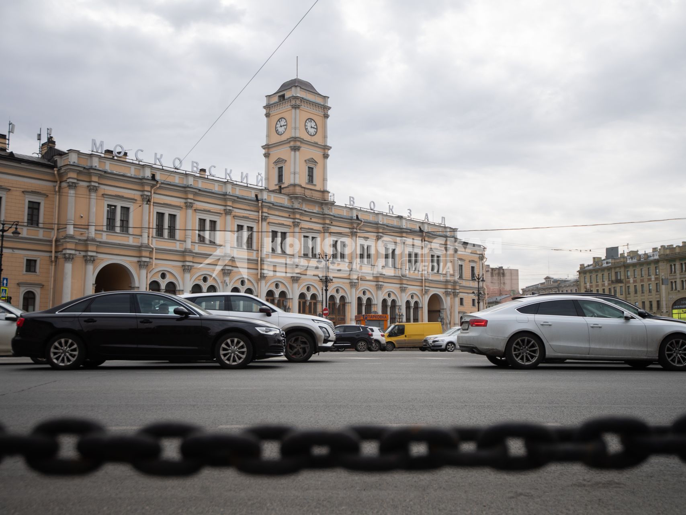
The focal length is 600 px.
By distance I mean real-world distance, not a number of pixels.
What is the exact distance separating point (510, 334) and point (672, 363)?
3.17m

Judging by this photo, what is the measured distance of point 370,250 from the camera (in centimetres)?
6176

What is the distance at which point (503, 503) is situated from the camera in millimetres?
3291

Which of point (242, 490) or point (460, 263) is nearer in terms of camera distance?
point (242, 490)

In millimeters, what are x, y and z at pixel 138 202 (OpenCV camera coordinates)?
(-15242, -4052, 45046)

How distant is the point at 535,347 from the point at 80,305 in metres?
8.73

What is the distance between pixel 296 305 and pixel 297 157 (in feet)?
47.0

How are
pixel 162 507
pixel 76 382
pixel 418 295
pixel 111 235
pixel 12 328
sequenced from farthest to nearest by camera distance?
pixel 418 295
pixel 111 235
pixel 12 328
pixel 76 382
pixel 162 507

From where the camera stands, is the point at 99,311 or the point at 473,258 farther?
the point at 473,258

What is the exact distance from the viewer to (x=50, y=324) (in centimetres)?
1119

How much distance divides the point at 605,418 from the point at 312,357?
670 inches

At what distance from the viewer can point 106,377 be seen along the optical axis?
975 cm

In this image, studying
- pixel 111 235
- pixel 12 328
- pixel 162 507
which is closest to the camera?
pixel 162 507

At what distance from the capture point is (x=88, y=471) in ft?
4.29

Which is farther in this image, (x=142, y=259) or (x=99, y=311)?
(x=142, y=259)

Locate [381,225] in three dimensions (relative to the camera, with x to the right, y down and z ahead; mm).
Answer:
(4010, -3245, 62067)

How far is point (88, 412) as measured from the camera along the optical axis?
589 centimetres

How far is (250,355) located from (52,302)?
34.1 m

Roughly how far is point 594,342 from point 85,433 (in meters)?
11.6

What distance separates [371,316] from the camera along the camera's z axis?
178 feet

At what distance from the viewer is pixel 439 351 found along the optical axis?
3649 cm

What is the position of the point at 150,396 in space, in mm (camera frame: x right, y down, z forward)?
(-2297, 1652, 7227)

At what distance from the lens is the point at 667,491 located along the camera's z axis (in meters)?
3.54
